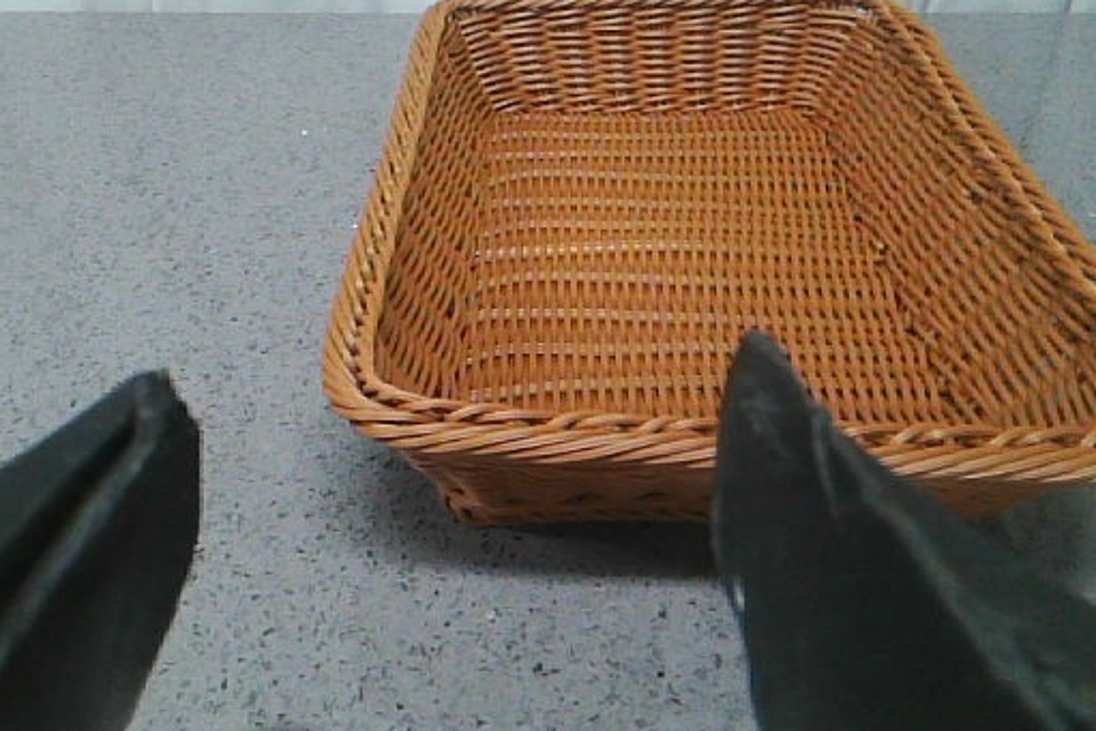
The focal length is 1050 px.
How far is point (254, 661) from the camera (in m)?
0.294
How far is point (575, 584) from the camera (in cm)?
31.4
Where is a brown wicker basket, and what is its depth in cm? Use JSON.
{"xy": [629, 178], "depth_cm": 50.1}
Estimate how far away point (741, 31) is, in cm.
54.4
